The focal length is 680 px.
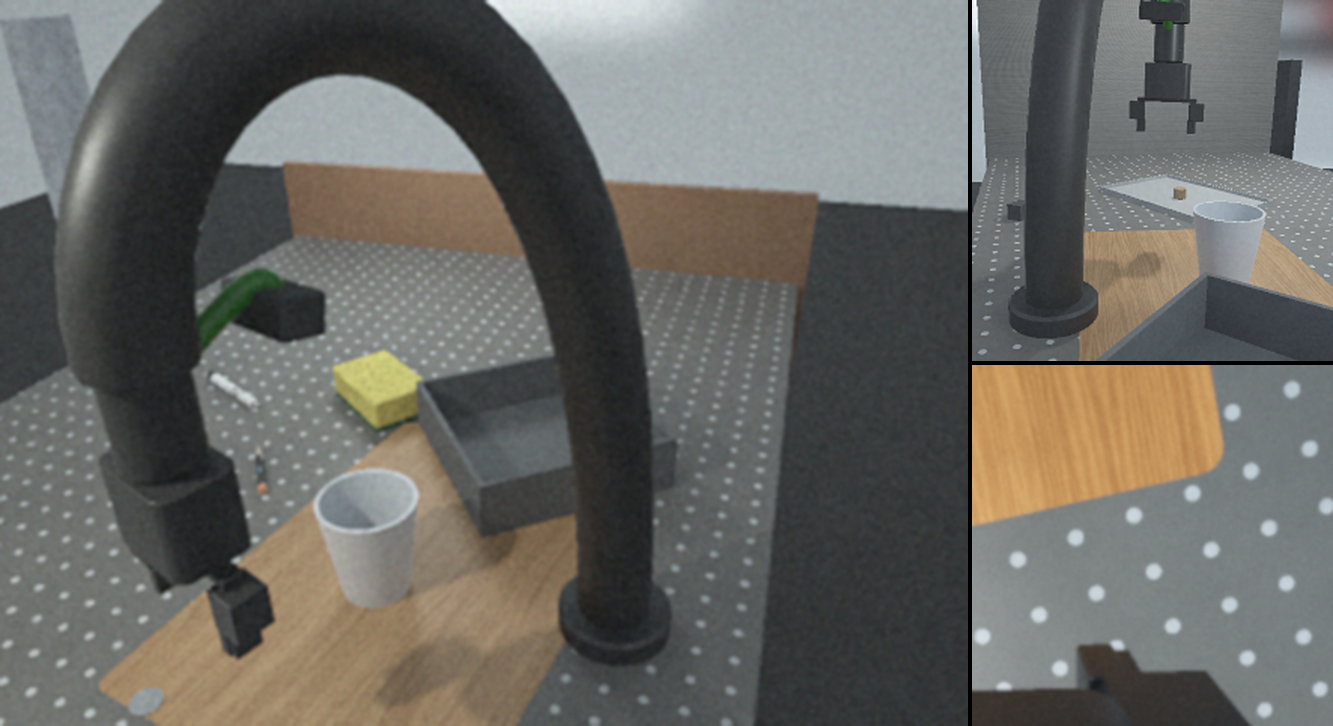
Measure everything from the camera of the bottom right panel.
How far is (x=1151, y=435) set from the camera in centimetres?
31.8

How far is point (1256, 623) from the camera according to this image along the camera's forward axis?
352 mm

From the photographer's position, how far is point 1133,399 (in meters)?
0.312

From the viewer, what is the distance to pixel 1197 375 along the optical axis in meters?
0.317
